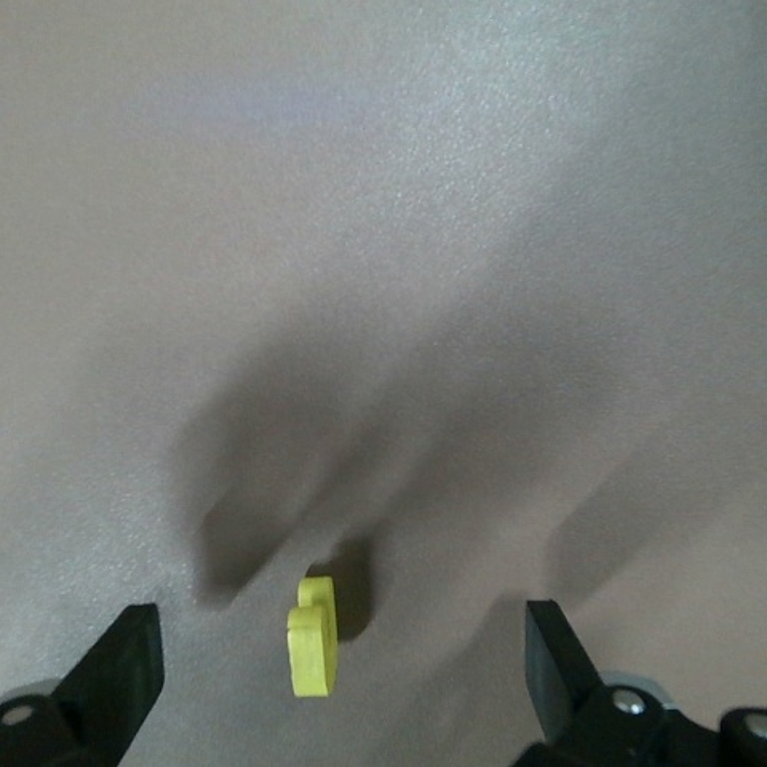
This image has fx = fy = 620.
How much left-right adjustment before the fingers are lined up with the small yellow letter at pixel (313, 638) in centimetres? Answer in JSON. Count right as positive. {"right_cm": -0.6}
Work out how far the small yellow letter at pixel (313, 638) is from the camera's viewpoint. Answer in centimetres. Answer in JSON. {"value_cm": 14.2}
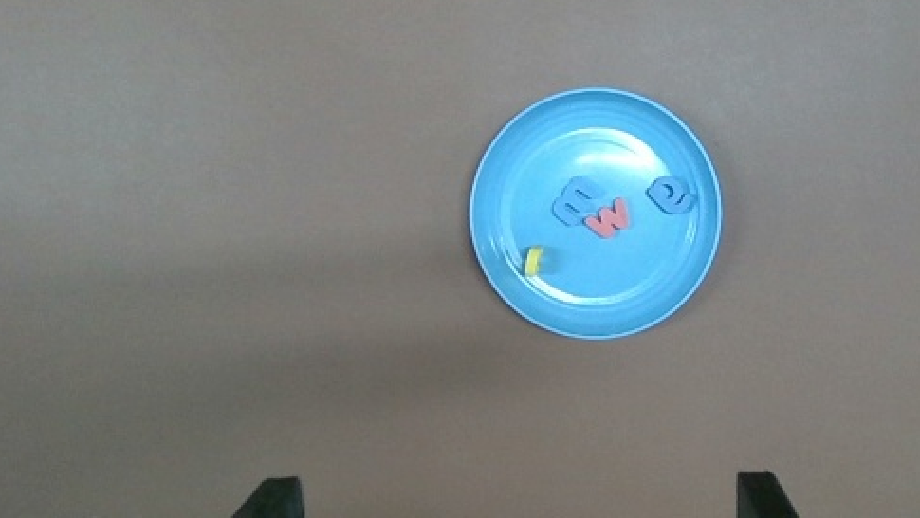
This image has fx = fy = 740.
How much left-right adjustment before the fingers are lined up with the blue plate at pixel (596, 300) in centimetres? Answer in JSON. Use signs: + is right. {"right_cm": 3.6}
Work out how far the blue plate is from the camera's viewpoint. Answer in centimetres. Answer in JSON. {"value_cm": 60.2}
